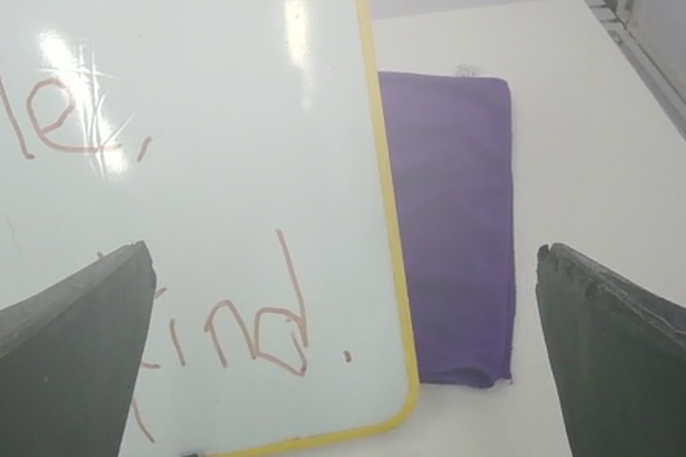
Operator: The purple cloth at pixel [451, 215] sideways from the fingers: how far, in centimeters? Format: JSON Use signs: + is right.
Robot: {"right_cm": 7.5}
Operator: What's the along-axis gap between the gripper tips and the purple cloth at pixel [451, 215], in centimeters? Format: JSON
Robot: {"result_cm": 20.7}
